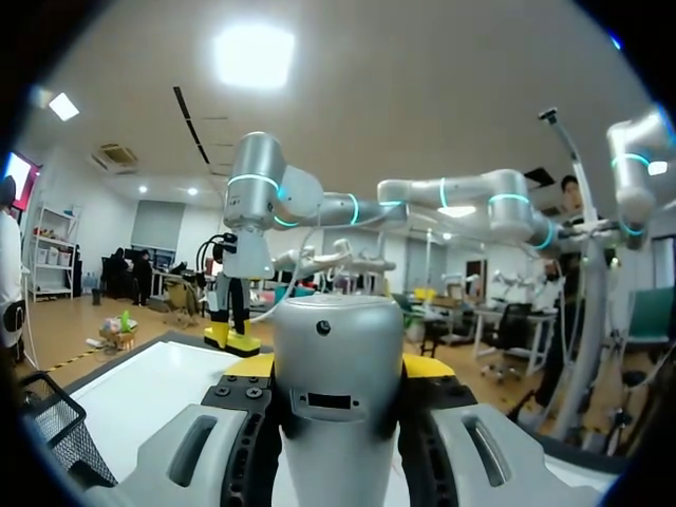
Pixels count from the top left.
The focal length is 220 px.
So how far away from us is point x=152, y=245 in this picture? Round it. 3.80 m
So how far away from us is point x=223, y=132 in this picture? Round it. 2.16 m
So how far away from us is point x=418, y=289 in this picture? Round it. 4.79 m
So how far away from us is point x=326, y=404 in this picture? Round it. 0.07 m
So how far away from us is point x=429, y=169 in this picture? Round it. 2.77 m
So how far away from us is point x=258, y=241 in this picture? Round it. 0.36 m
